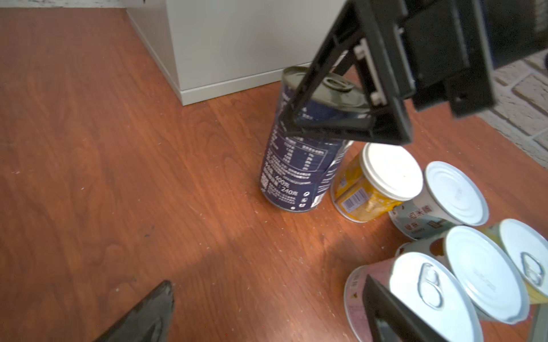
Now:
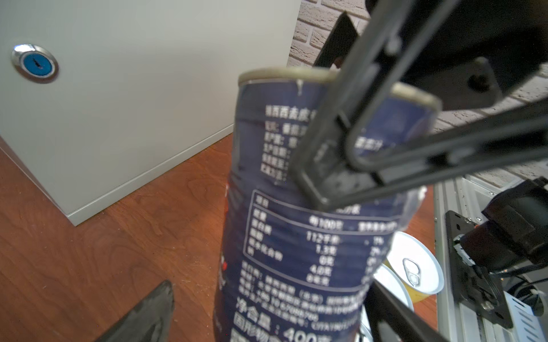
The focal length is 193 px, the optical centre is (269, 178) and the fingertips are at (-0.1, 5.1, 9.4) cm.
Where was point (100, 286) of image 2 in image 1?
[199, 160]
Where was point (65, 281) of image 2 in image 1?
[174, 146]
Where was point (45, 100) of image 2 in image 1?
out of view
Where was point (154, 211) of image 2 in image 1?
[246, 117]
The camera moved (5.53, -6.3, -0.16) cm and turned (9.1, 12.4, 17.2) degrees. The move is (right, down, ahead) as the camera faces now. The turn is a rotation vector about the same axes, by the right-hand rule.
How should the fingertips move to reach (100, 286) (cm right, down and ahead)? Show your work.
In image 1: (199, 160)
Lens distortion: small, but non-square pixels can throw off triangulation
Depth by eye: about 21.0 cm
Right of the camera: about -18.5 cm
Down from the camera: about 11.1 cm
Offset = (right, down, depth) - fingertips = (-18.5, 11.1, 21.0) - (-0.1, 5.1, 9.4) = (-18.4, 6.0, 11.6) cm
Between the fingers? no
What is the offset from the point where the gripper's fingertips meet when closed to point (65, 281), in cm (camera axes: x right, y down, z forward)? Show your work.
In image 1: (174, 146)
Lens distortion: small, but non-square pixels can throw off triangulation
Depth by eye: about 20.6 cm
Right of the camera: about -21.9 cm
Down from the camera: about 10.3 cm
Offset = (right, down, depth) - fingertips = (-21.9, 10.3, 20.6) - (-0.1, 5.1, 9.4) = (-21.8, 5.2, 11.2) cm
Between the fingers? no
